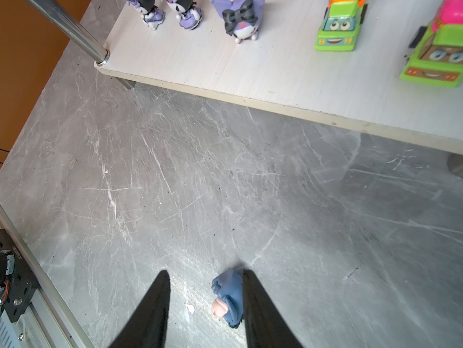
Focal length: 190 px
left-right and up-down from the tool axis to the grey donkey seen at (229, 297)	2 centimetres right, then 10 centimetres down
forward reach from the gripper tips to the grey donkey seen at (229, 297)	6 centimetres
